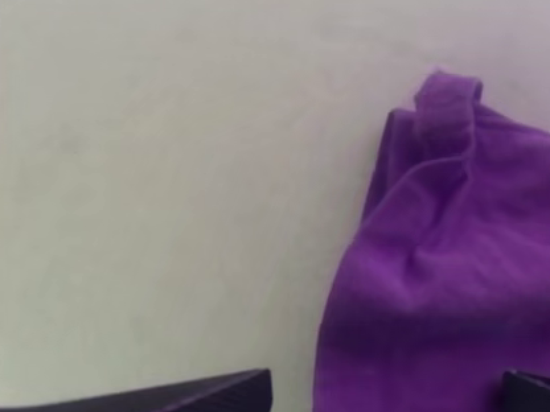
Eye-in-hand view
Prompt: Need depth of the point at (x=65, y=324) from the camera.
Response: 15.3 centimeters

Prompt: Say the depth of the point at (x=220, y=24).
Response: 17.4 centimeters

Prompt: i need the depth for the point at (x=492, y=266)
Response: 10.9 centimeters

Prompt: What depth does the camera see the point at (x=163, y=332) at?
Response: 14.8 centimeters

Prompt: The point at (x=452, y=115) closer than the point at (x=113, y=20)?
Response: yes

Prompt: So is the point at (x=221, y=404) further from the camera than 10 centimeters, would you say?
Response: no

